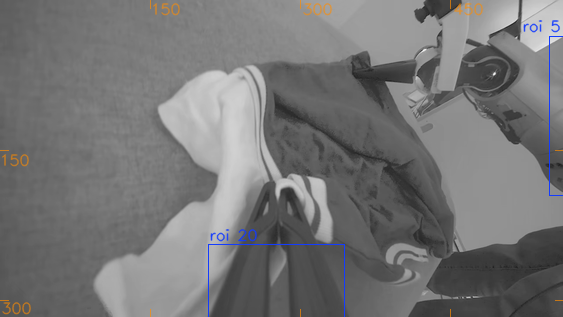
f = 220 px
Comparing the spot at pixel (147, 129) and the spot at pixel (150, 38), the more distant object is the spot at pixel (150, 38).
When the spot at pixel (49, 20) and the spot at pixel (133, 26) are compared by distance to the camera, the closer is the spot at pixel (49, 20).
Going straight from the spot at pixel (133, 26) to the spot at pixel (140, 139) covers 8 cm.
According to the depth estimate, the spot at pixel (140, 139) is 11 cm from the camera.
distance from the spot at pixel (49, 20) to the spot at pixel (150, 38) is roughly 5 cm
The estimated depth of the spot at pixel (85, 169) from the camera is 9 cm.
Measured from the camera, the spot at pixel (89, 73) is 10 cm away.
